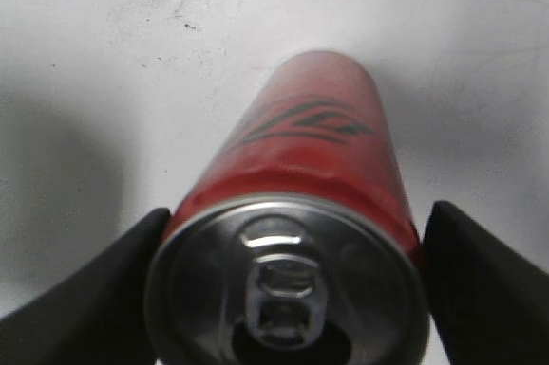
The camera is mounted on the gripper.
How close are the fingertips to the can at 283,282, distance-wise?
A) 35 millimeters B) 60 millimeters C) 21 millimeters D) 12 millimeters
A)
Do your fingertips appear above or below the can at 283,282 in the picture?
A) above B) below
A)
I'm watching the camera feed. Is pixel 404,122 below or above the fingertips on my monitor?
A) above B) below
A)
